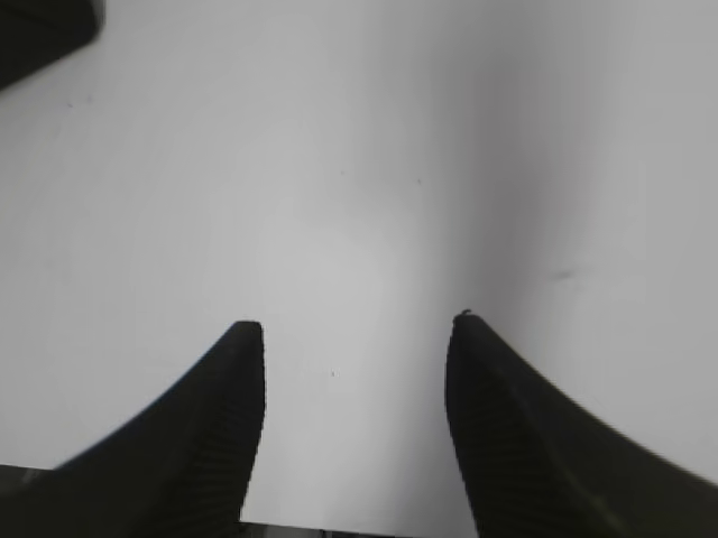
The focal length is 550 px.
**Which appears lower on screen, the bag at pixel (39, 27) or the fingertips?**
The fingertips.

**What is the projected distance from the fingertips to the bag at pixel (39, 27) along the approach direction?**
16.6 centimetres.

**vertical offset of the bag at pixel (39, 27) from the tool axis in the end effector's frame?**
Up 6.1 centimetres.

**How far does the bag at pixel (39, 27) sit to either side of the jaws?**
Left 13.6 centimetres.

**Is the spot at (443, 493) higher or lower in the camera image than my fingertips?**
Lower.

